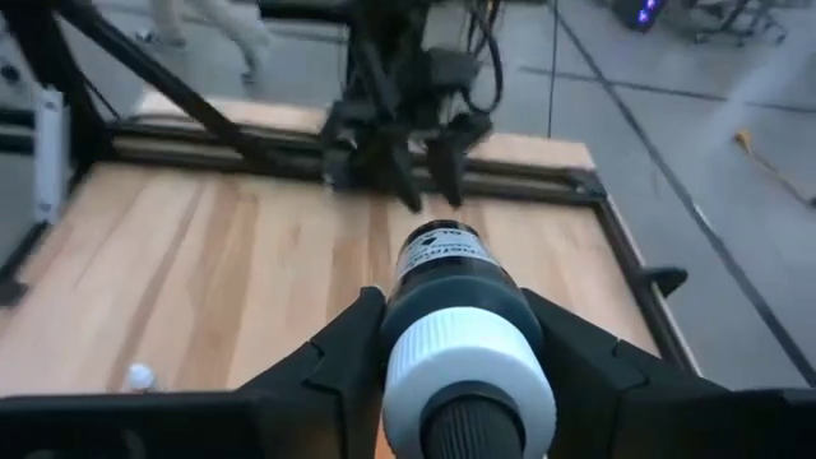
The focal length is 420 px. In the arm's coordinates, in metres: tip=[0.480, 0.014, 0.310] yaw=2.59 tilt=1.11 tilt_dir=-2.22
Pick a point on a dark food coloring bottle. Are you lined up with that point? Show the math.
Dark food coloring bottle: pixel (449, 287)
Where the gripper would land if lowered straight down: (449, 302)
Error right in the picture ≈ -0.007 m
Error up in the picture ≈ -0.013 m, ignoring height (the point only appears above the landing spot because of the viewpoint)
Picture right, in the arm's axes = (cos(yaw), sin(yaw)) = (cos(2.59), sin(2.59)) = (-0.852, 0.524)
Picture up, in the arm's axes = (-sin(yaw), cos(yaw)) = (-0.524, -0.852)
Move = error right * picture right + error up * picture up = -0.007 * (-0.852, 0.524) + (-0.013) * (-0.524, -0.852) = (0.013, 0.007) m
Target = tip + move = (0.480, 0.014) + (0.013, 0.007) = (0.493, 0.021) m
Distance to move = sqrt(0.013^2 + 0.007^2) = 0.015 m
Lined up (within 0.02 m)? 0.015 < 0.02, so yes
